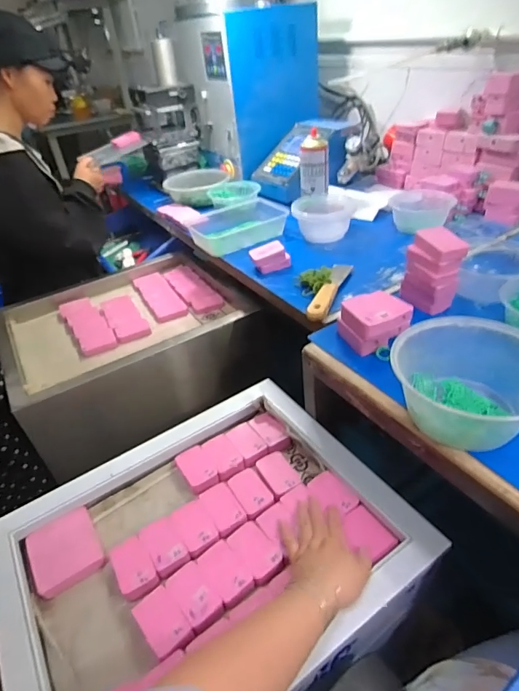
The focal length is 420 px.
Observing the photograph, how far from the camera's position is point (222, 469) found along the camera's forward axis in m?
0.663

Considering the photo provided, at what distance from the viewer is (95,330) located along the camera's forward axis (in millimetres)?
927

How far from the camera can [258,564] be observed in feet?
1.750

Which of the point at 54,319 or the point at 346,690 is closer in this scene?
the point at 346,690

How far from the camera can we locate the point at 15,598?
0.513 metres

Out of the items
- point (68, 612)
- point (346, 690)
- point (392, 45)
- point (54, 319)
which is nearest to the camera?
point (346, 690)

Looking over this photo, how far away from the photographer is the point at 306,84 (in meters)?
1.144

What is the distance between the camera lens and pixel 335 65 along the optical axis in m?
1.248

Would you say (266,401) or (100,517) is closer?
(100,517)

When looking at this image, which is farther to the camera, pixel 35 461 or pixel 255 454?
pixel 35 461

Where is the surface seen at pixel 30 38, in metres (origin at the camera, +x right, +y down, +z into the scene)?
(-0.535, -0.714, 1.014)

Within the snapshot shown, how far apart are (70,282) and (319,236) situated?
676 mm

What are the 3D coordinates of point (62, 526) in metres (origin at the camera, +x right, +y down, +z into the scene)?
(-0.285, 0.264, 0.603)

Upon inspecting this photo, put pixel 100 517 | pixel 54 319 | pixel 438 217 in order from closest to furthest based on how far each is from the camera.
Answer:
pixel 100 517
pixel 438 217
pixel 54 319

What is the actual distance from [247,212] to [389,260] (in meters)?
0.387

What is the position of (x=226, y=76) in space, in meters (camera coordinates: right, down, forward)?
(-0.082, -0.662, 1.067)

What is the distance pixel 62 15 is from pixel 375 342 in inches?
104.33

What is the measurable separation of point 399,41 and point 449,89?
19.5 cm

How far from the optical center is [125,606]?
20.75 inches

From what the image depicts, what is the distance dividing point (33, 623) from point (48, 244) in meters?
0.852

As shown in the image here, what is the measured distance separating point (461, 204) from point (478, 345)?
56.3 centimetres

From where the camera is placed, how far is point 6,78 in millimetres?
976

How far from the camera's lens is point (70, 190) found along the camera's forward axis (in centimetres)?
111.7
